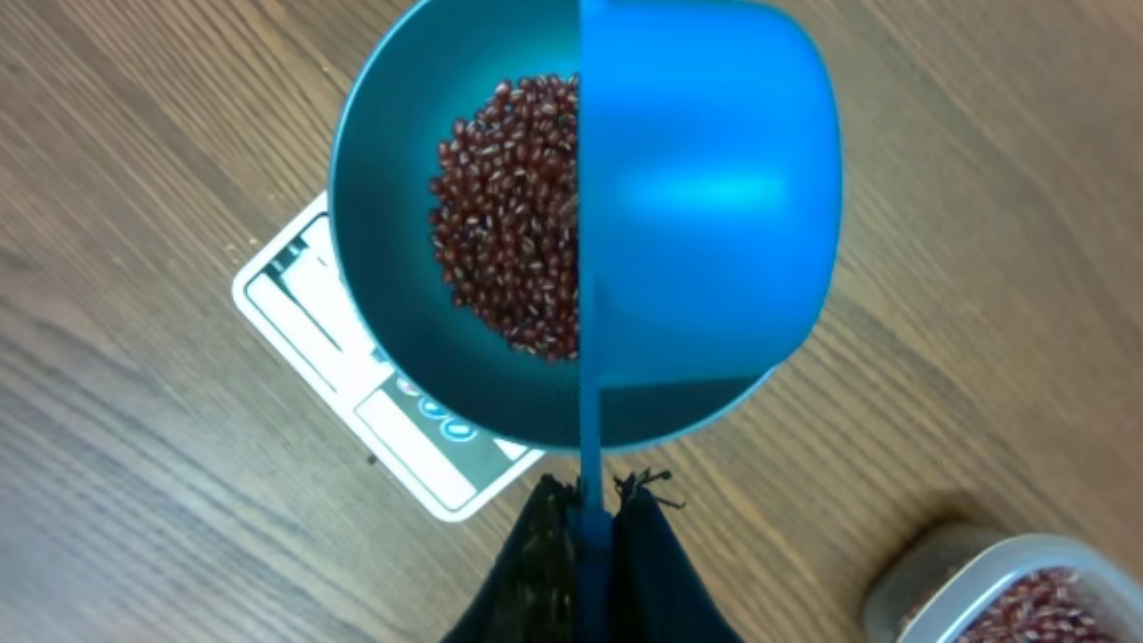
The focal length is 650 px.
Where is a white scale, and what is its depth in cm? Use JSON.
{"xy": [453, 464], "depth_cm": 29.6}
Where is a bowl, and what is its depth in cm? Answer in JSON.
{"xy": [489, 30], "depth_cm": 23.2}
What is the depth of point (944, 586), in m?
0.27
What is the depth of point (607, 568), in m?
0.07
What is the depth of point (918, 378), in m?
0.33
